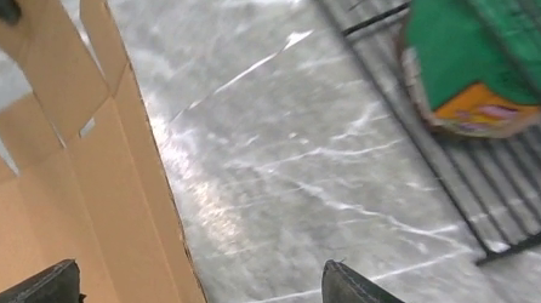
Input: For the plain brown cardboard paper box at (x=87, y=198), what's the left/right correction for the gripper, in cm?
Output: From here, 6.9 cm left.
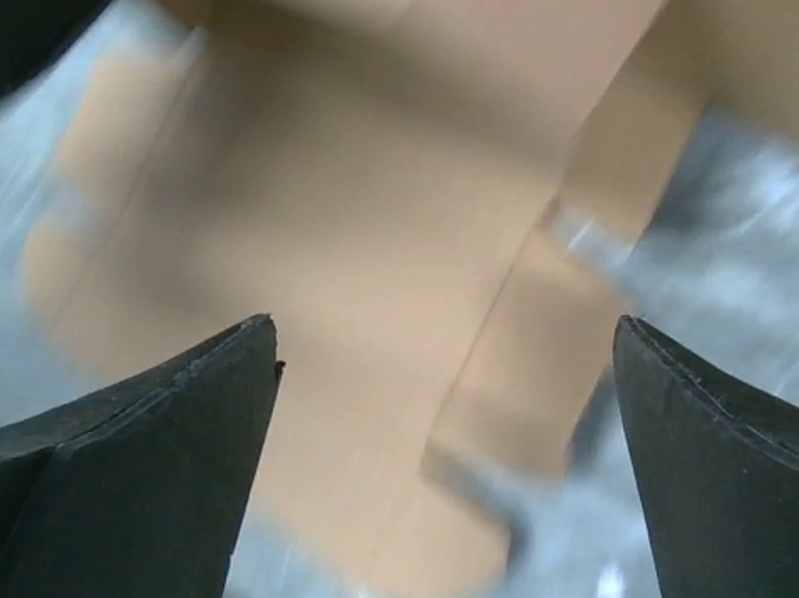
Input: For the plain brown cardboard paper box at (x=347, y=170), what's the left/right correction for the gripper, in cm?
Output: From here, 4.1 cm left.
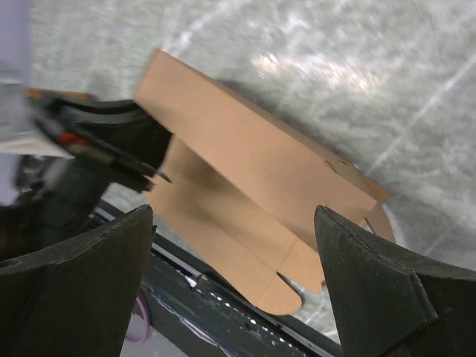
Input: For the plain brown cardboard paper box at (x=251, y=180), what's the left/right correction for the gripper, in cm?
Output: From here, 1.1 cm right.
